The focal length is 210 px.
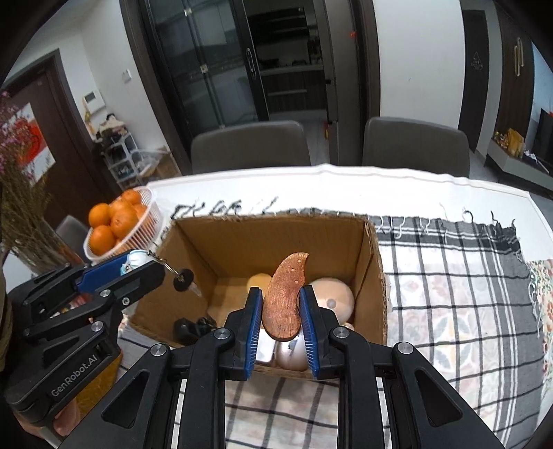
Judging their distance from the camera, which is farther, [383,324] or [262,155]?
[262,155]

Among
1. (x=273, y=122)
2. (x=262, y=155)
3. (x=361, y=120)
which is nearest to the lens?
(x=273, y=122)

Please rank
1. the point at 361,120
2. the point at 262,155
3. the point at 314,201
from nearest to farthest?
the point at 314,201, the point at 262,155, the point at 361,120

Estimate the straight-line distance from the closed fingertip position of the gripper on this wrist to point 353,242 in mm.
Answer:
130

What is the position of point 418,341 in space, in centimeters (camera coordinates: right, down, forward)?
(19.5, 14.7, 22.8)

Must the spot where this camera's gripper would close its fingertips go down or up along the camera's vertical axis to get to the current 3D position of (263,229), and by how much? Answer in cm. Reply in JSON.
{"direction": "up", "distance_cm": 4.5}

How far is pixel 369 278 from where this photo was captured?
0.643 feet

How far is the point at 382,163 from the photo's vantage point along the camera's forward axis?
1.703ft

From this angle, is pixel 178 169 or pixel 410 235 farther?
pixel 178 169

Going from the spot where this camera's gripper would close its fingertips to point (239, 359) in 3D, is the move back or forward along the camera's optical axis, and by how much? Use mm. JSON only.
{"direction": "back", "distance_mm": 62}

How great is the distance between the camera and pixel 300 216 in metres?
0.213

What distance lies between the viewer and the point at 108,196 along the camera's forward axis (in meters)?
1.418

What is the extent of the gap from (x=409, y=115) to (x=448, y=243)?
1.109 meters

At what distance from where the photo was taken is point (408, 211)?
383 mm

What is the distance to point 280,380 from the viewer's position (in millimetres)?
237

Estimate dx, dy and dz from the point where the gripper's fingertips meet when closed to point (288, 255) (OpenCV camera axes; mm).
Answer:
(10, -15, 136)

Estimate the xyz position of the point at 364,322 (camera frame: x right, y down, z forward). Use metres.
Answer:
(0.089, 0.089, 0.199)

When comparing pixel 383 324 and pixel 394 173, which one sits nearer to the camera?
pixel 383 324

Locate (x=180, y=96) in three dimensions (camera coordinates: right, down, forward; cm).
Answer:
(-73.5, -105.2, 120.2)

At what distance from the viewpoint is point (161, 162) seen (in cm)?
142.1

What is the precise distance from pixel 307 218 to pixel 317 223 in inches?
0.49

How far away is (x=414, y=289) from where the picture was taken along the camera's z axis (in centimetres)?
28.0

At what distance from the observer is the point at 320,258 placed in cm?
26.1

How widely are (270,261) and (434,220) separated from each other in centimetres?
34.6

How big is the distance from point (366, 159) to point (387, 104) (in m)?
0.816

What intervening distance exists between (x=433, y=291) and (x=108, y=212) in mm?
750

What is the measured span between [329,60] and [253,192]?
4.020 ft
